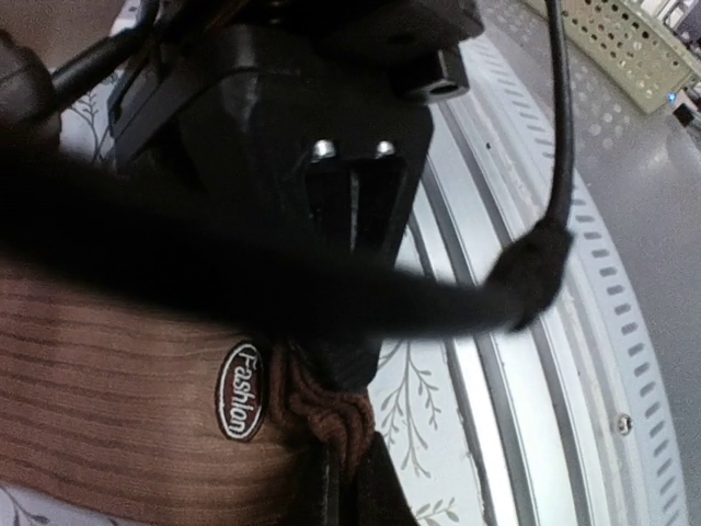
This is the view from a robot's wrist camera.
Query: Would you say point 378,110 is behind point 431,483, depth-wise, from the camera's view?
Result: no
Query: distance camera point 654,248
Report lengths in mm.
Result: 190
Query: Given point 597,150 and point 233,457, return the one farther from the camera.
Result: point 597,150
Query: From where this photo was taken, how far away is point 318,431? Report lengths in mm.
Result: 85
Query: distance from camera to point 227,400? Report lengths in mm.
Result: 90
